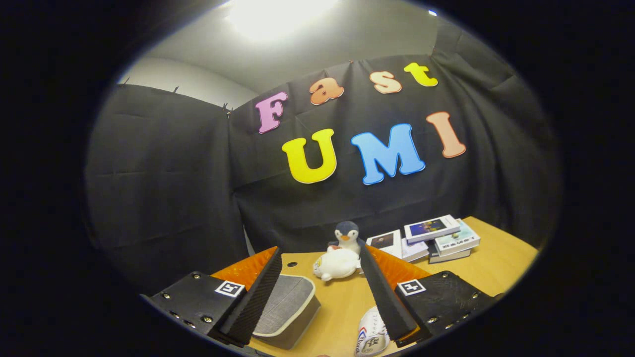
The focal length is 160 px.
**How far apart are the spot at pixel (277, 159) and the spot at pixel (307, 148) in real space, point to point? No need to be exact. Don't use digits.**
Two hundred fourteen millimetres.

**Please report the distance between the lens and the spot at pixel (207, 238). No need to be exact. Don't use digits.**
Seven hundred fifty-three millimetres.

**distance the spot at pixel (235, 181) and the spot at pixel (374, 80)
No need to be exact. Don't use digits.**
One thousand two hundred fifty-four millimetres.

